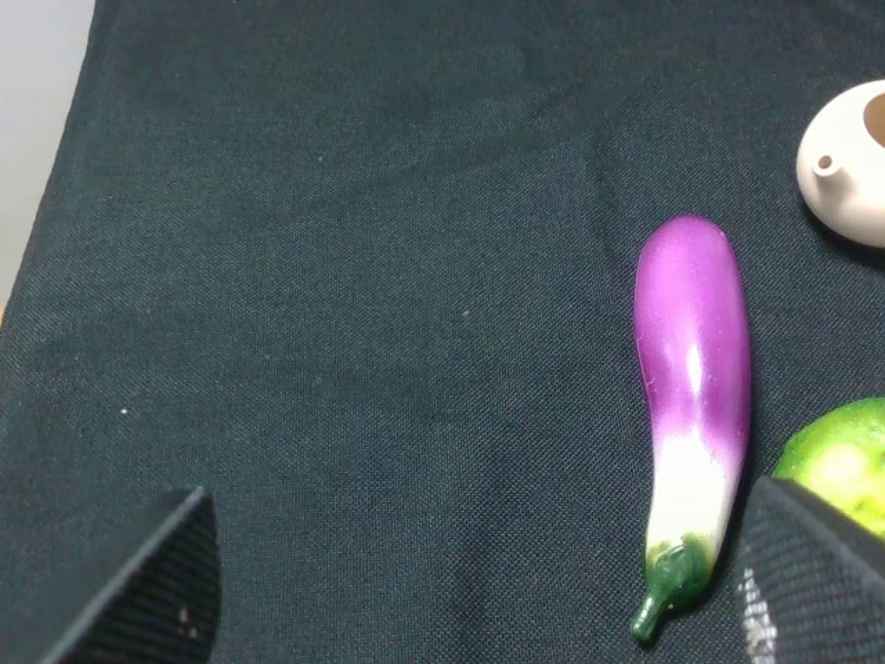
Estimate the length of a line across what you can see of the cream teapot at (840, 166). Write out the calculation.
Real span ≈ 7.0 cm
Edge pixels: (840, 94), (840, 234)
Span in the image = 234 - 94 = 140 px
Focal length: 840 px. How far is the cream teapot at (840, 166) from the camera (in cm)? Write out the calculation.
Distance = focal length · real span / span in the image = 840 · 7.0 / 140 = 42.0 cm
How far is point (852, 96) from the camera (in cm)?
42.1
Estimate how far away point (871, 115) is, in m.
0.411
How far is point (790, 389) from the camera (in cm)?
40.0
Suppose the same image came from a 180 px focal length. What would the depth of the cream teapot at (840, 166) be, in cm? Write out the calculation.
Distance = focal length · real span / span in the image = 180 · 7.0 / 140 = 9.0 cm
